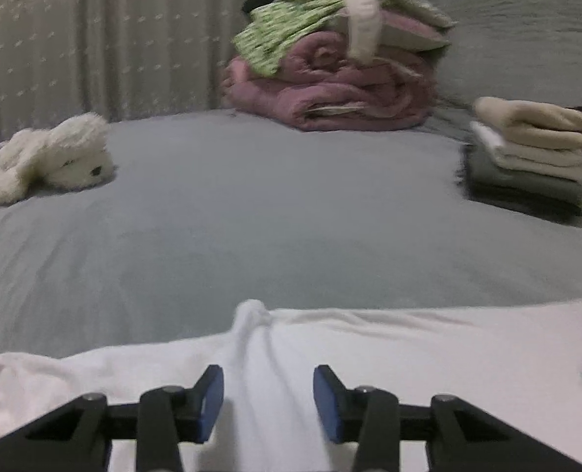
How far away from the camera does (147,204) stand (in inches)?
16.90

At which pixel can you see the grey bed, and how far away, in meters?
(222, 216), 0.394 meters

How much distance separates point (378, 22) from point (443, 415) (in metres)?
1.094

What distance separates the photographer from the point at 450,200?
1.627ft

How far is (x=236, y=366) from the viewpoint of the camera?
0.600 feet

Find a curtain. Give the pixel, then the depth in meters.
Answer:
[99,25], 1.822 meters

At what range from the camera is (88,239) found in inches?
13.13

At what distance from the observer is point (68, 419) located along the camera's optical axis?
7.2cm

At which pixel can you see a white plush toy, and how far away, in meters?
(45,157), 0.469 meters

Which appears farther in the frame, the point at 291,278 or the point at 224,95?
the point at 224,95

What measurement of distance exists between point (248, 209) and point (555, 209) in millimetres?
458

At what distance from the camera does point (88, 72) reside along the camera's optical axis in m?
1.950

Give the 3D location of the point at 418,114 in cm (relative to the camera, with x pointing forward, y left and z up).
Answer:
(112.9, -42.7, 41.4)

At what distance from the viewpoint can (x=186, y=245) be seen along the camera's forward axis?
1.070 feet

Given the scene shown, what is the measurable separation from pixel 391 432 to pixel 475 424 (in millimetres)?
23

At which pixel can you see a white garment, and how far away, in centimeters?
[369, 363], 19.3 centimeters

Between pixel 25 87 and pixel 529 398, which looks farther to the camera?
pixel 25 87

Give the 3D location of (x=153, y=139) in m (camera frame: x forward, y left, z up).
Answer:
(0.874, 0.346, 0.257)

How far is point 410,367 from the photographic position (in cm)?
19.0

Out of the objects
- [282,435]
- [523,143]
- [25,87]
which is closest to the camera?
[282,435]

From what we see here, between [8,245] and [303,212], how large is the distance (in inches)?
13.42
